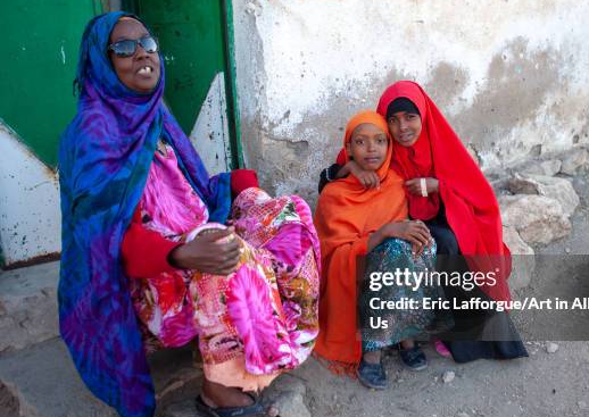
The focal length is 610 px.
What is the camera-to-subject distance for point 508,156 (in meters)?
4.29

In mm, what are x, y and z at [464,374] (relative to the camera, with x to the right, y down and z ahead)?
(736, 719, 2638)

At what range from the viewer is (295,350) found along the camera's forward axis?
2.23 metres

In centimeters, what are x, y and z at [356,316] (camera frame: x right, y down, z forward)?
(26, 46, 258)

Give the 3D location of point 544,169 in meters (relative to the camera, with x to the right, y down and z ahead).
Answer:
(1.82, -0.28, 4.46)

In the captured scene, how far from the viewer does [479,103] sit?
4010 millimetres

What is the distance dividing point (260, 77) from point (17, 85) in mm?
1134

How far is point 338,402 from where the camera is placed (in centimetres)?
247

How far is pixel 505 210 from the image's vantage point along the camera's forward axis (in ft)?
12.2

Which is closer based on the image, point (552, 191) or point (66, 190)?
point (66, 190)

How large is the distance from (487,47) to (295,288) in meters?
2.49

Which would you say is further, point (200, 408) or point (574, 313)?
point (574, 313)

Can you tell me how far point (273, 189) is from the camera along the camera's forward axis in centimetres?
318

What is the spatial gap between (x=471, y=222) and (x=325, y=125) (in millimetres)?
992

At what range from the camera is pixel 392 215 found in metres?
2.74

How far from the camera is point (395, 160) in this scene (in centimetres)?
287

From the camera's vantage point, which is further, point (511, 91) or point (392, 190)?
point (511, 91)

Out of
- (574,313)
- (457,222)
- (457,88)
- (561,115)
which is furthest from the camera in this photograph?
(561,115)

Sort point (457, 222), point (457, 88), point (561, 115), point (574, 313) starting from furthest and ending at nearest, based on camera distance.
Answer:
point (561, 115)
point (457, 88)
point (574, 313)
point (457, 222)

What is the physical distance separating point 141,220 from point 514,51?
3062 mm

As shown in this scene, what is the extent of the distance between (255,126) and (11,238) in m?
1.28

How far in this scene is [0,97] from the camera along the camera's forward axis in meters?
2.77

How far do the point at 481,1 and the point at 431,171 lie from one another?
1616mm
